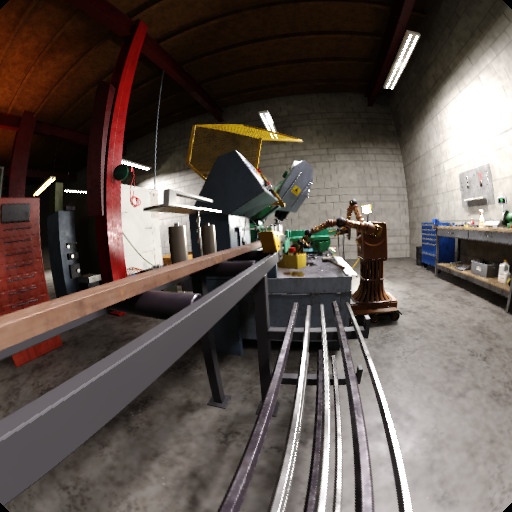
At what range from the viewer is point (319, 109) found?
519.5 cm

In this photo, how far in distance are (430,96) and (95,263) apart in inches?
284.18

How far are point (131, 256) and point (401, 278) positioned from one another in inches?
179.45

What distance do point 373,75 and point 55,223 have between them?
301.96 inches

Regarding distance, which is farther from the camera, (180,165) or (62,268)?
(180,165)

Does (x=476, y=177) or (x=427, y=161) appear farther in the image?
(x=427, y=161)

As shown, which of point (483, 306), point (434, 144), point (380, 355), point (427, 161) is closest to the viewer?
point (380, 355)

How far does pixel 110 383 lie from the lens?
154mm

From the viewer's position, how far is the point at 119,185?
2378 mm

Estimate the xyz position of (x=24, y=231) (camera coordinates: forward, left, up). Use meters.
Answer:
(1.074, 2.029, 0.215)

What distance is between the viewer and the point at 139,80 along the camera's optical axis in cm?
363.5

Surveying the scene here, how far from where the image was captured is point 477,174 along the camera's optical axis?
1.894 meters

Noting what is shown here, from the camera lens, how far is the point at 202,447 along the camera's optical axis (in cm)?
67.3

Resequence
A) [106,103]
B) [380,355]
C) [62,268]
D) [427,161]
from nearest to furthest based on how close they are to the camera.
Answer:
[380,355] < [106,103] < [62,268] < [427,161]

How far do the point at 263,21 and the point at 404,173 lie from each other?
530.5cm

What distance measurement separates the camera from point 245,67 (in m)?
3.937

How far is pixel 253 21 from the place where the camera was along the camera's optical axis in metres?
2.372

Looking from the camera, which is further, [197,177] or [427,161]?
[197,177]

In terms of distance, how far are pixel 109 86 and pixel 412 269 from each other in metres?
6.231

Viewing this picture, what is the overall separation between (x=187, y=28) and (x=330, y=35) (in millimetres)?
2884

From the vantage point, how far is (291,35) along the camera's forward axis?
271.4 cm

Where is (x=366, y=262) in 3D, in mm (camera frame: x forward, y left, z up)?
(1796, -1018, -60)

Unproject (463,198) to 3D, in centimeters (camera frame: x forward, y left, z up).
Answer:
(240.9, -365.5, 101.3)
